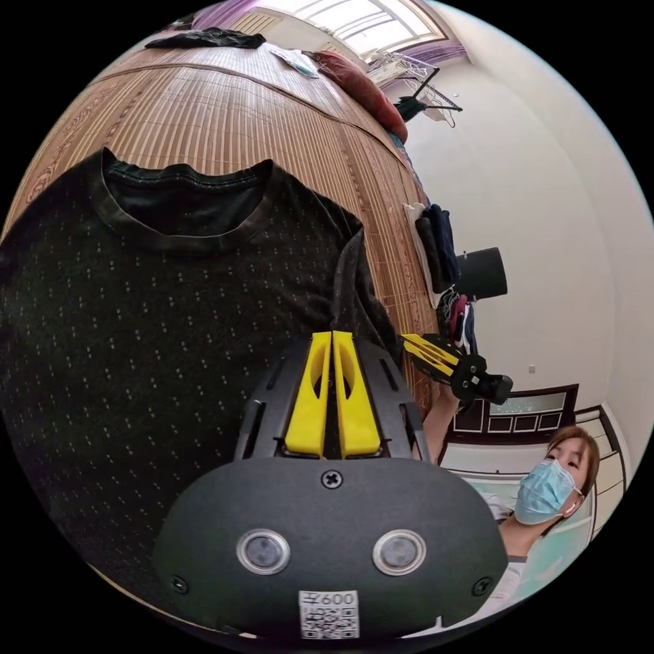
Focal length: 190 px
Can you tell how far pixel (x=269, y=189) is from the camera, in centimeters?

18.6 centimeters

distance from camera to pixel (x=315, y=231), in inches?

9.7 inches

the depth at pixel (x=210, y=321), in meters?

0.150 meters

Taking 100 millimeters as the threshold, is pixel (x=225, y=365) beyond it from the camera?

yep

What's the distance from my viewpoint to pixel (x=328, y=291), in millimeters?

254 millimeters

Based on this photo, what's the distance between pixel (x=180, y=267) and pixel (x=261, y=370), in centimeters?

12.2 centimeters

